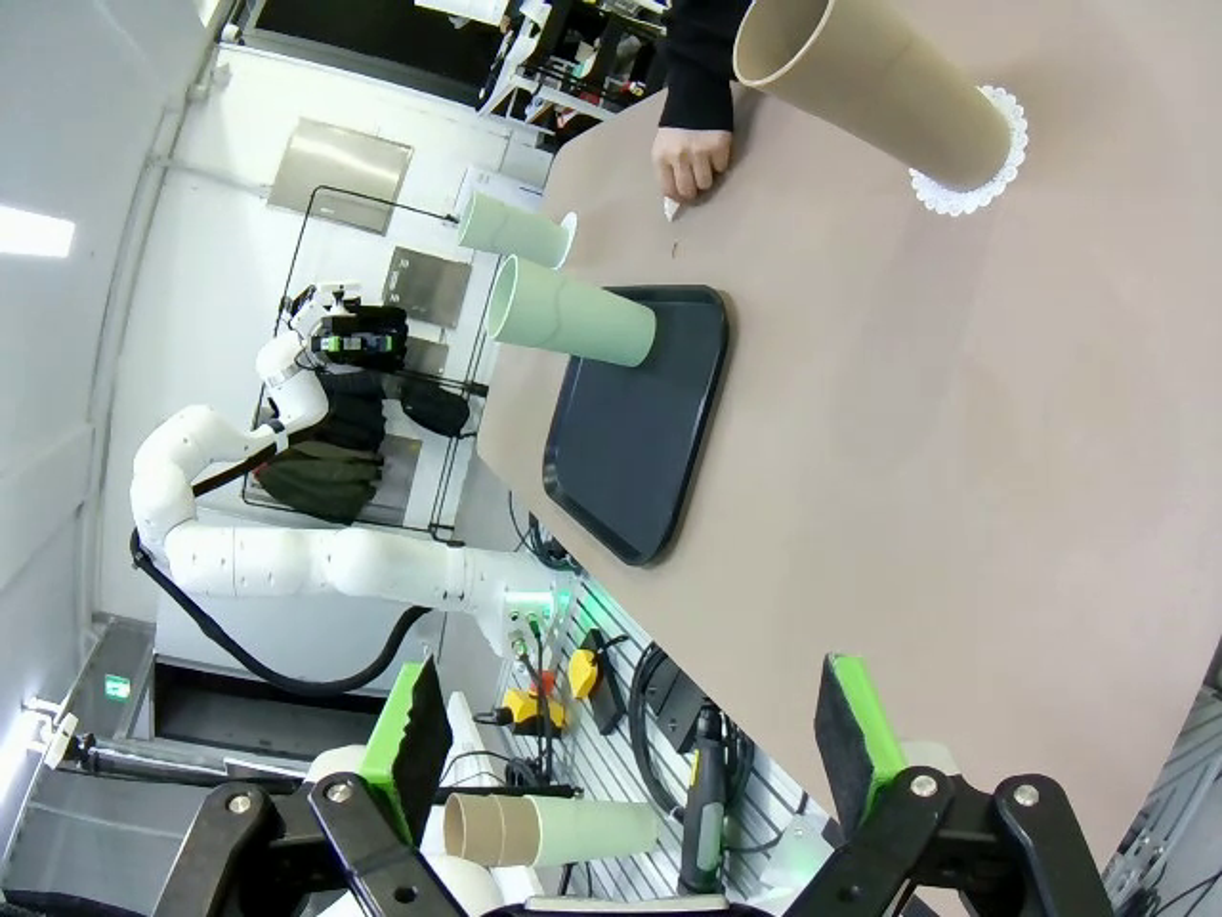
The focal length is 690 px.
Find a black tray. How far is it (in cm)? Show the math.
Position in the image: (625, 438)
Edges: (596, 538), (668, 287)
Apparent span = √((668 - 596)² + (538 - 287)²) = 261 px
Physical span ≈ 26.4 cm
Distance = focal length · physical span / apparent span = 690 · 26.4 / 261 = 69.8 cm
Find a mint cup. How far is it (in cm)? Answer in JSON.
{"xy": [545, 310], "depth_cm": 63.4}
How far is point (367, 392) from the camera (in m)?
4.02
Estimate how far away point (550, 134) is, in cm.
332.7
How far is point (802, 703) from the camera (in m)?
0.43
